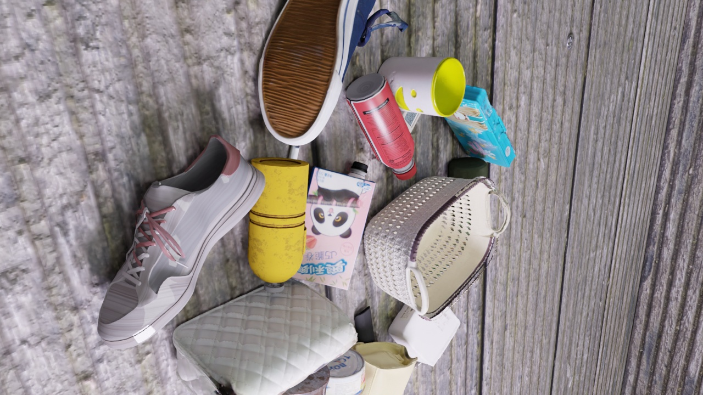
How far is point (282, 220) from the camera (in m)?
0.589
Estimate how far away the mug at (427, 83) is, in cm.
74.2
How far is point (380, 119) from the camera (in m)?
0.715
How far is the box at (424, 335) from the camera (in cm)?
94.7
